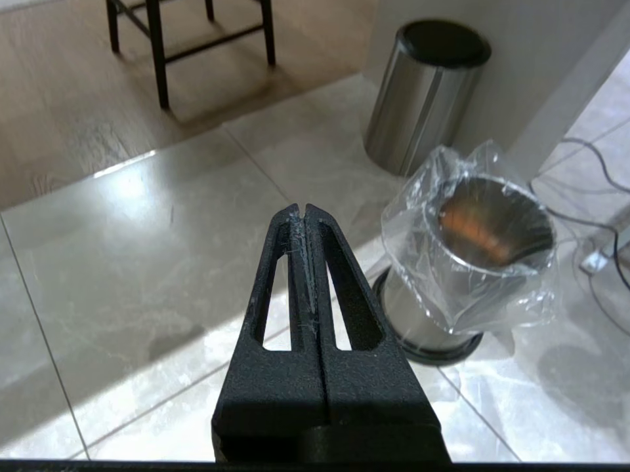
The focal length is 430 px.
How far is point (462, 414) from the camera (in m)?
0.78
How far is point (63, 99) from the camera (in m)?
1.33
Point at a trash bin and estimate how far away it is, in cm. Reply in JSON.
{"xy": [441, 51], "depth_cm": 90.6}
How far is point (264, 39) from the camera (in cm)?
156.5
